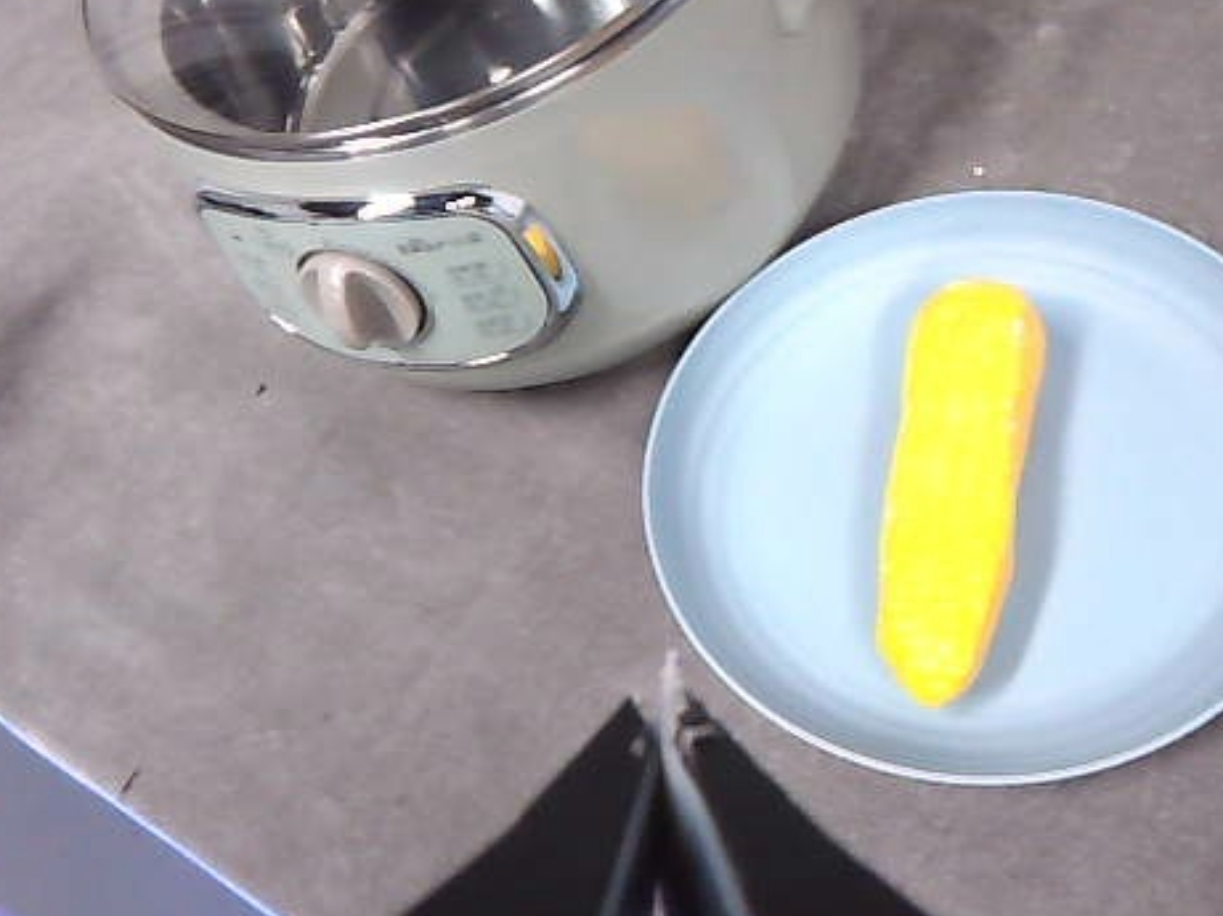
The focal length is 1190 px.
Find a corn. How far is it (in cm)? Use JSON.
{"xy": [959, 484], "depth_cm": 33.9}
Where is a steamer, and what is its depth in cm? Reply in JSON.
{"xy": [508, 99], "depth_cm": 32.1}
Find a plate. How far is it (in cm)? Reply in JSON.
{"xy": [1176, 391], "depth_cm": 37.0}
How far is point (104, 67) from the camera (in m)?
0.372
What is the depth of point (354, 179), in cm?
33.4
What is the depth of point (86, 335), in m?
0.514
